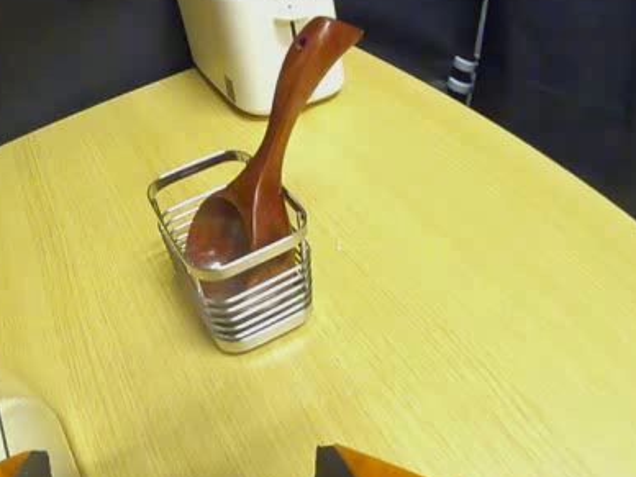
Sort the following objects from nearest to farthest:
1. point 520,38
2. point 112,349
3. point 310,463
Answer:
1. point 310,463
2. point 112,349
3. point 520,38

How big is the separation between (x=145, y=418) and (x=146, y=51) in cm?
48.2

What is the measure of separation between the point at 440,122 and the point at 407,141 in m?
0.051

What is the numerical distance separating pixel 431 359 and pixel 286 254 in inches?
4.91

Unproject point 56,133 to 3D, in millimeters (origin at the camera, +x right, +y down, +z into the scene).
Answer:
(-296, -141, 548)

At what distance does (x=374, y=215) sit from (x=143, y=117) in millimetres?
303

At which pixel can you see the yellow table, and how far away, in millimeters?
[502, 323], 346 millimeters

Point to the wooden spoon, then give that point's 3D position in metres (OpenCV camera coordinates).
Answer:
[268,158], at (-0.027, -0.051, 0.294)

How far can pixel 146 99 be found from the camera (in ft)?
1.909

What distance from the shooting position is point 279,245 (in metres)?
0.284

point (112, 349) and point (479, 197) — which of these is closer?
point (112, 349)

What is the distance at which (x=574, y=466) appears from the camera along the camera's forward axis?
0.886ft

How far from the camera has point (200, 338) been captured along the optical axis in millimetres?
348

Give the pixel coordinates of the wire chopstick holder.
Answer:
(241, 268)

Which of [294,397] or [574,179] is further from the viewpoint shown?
[574,179]

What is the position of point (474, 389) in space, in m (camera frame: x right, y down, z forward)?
(0.104, 0.104, 0.314)

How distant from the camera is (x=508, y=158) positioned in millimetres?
467

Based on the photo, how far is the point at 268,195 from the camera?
0.980ft

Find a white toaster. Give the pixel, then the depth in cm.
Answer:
[249, 22], 44.1 cm

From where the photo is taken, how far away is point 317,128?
0.511 m

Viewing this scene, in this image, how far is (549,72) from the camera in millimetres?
637
